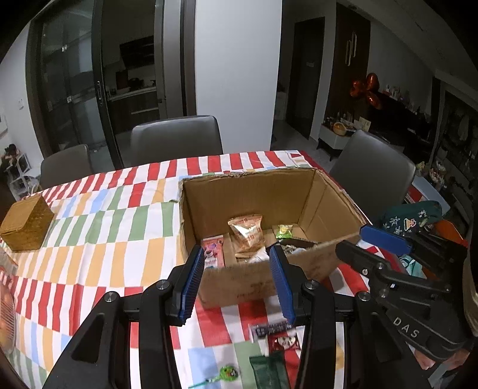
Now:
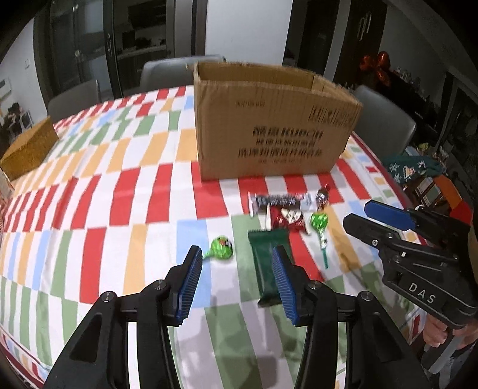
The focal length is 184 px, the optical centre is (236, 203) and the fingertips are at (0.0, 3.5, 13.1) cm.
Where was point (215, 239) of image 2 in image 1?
[222, 369]
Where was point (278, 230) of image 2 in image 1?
[275, 353]
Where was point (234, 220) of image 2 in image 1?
[237, 346]
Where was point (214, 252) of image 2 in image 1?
[222, 379]
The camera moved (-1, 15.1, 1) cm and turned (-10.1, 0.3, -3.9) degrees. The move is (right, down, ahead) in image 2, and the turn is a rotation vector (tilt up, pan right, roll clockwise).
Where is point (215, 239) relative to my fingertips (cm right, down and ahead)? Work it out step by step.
Same point in image 1: (222, 369)
Lens distortion: too large to triangulate
Depth: about 19.7 cm
Right of the camera = (x - centre x) * depth / focal length = (215 - 236) * 19.7 / 184 = -2.2 cm
Down from the camera = (y - centre y) * depth / focal length = (239 - 203) * 19.7 / 184 = 3.9 cm
From the fingertips = (right, down, depth) - fingertips = (-2.2, 3.9, 19.7) - (0.0, 3.5, 13.1) = (-2.2, 0.4, 6.6) cm
Between the fingers? no
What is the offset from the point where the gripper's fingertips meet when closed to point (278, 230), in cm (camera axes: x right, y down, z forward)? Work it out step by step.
Same point in image 1: (275, 353)
Lens distortion: too large to triangulate
Depth: about 22.3 cm
Right of the camera = (x - centre x) * depth / focal length = (278 - 236) * 22.3 / 184 = 5.1 cm
Down from the camera = (y - centre y) * depth / focal length = (230 - 203) * 22.3 / 184 = 3.3 cm
From the fingertips = (right, down, depth) - fingertips = (5.1, 3.3, 22.3) - (0.0, 3.5, 13.1) = (5.1, -0.2, 9.2) cm
Between the fingers? no
